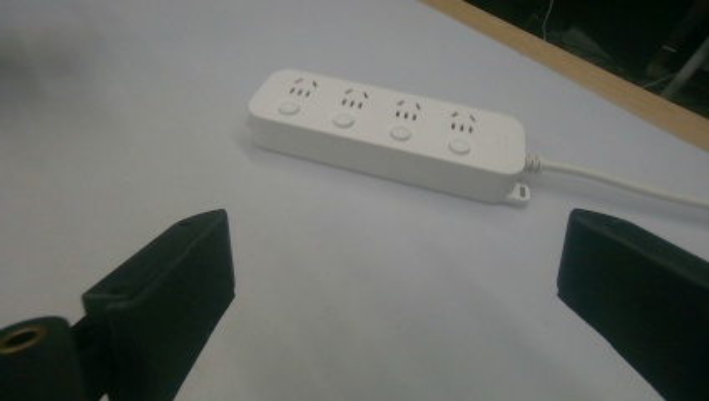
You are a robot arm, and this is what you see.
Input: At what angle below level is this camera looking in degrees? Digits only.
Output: 50
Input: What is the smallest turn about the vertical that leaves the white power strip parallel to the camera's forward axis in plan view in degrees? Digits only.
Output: 80
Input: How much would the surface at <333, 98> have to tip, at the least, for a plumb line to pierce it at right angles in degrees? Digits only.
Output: 0
